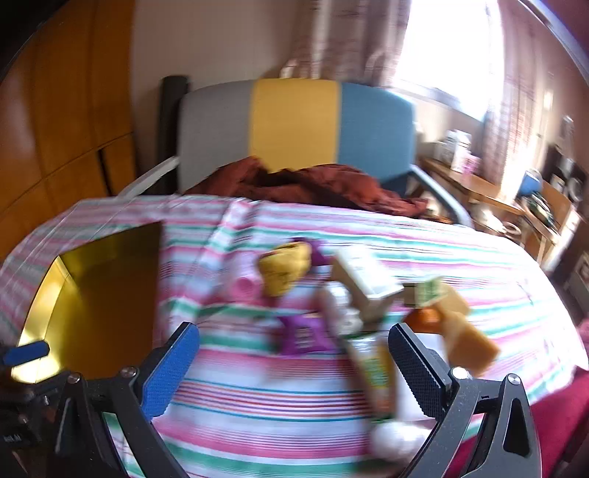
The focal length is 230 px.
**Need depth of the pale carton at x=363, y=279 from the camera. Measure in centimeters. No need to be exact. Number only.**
26

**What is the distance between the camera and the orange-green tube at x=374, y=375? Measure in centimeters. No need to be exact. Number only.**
19

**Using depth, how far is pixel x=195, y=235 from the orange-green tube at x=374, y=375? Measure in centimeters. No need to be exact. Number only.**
36

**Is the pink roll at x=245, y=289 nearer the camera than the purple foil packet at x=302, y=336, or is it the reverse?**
purple foil packet

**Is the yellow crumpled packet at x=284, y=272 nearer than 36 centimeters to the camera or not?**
yep

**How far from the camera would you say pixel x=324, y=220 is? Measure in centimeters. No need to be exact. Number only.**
45

